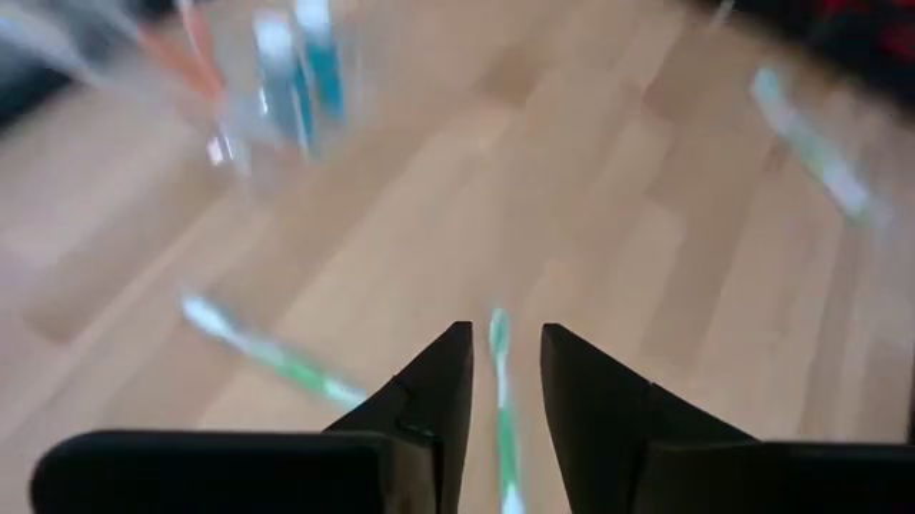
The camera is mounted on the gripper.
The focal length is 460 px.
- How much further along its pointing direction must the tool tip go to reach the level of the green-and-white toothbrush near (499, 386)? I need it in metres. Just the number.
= 0.182
